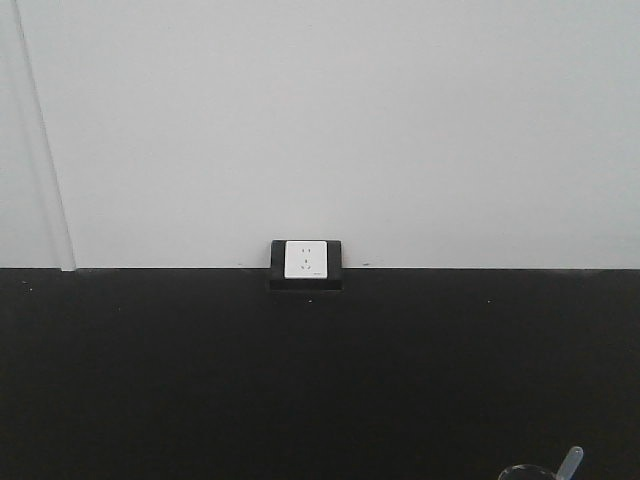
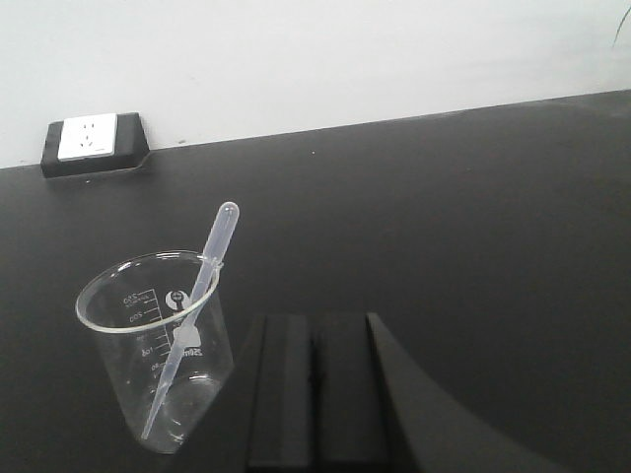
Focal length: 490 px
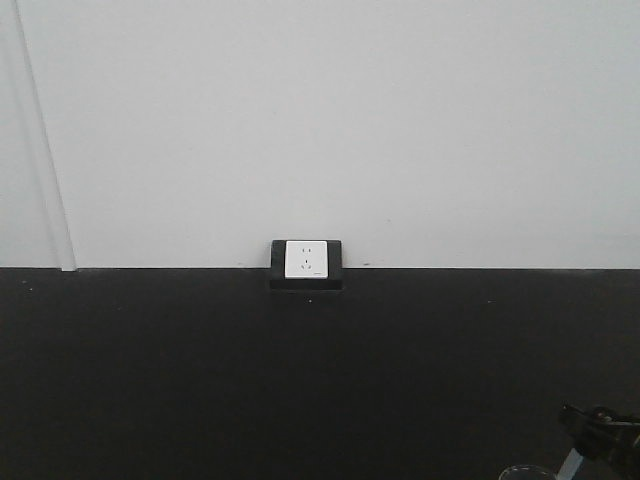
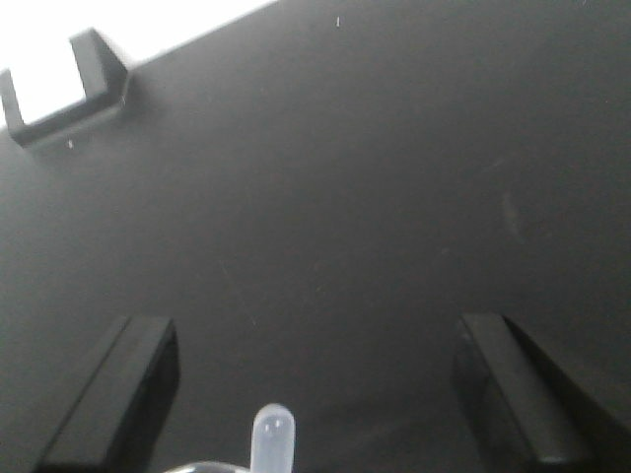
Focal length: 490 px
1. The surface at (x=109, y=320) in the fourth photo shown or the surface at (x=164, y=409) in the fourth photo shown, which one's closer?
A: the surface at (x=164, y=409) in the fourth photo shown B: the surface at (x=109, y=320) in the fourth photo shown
A
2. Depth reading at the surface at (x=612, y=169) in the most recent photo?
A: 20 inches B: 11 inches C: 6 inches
B
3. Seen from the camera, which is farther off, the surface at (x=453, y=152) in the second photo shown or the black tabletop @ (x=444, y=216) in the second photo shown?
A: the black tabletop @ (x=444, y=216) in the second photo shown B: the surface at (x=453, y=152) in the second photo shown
B
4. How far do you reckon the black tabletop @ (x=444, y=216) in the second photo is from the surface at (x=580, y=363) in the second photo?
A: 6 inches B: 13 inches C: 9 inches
C
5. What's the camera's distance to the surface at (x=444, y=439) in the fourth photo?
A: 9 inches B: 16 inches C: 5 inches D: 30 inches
A
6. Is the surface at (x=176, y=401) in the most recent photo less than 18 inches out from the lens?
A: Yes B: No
A
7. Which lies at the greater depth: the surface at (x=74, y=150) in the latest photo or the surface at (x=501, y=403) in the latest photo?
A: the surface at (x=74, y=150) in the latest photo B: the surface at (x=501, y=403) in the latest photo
A
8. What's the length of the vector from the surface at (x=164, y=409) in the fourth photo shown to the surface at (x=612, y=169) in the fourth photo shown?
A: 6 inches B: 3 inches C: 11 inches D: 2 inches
C
